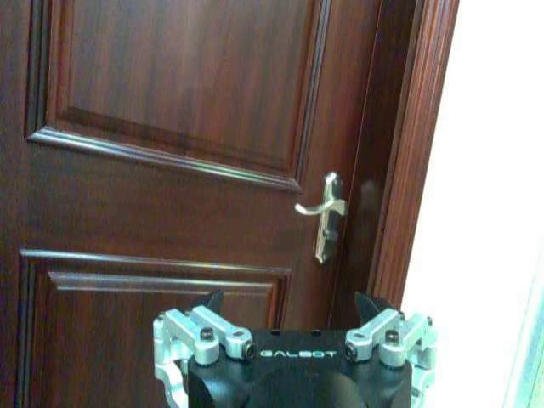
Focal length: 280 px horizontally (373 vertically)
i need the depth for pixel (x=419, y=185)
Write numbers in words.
Fifty centimetres
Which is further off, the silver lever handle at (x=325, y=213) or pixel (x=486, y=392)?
Pixel (x=486, y=392)
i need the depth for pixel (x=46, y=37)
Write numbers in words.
Thirty-seven centimetres
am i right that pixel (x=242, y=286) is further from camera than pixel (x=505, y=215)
No
